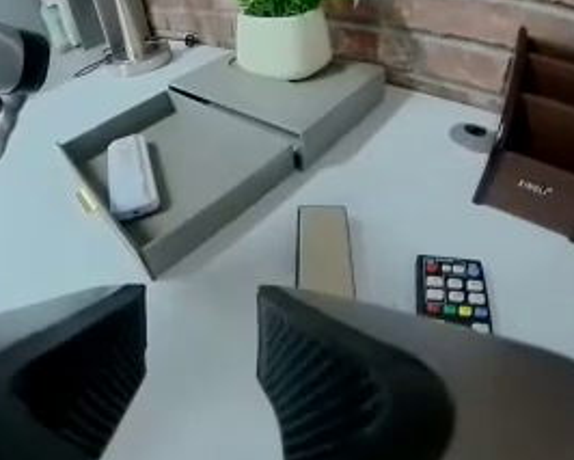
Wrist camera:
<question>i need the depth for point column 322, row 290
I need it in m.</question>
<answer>0.238</answer>
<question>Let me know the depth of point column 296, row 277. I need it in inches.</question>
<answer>9.9</answer>
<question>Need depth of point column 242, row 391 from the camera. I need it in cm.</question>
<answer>20.9</answer>
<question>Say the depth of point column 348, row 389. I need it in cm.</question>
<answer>7.8</answer>
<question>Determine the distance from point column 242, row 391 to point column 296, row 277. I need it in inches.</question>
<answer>3.4</answer>
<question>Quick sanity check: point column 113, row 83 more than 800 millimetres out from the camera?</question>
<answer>no</answer>
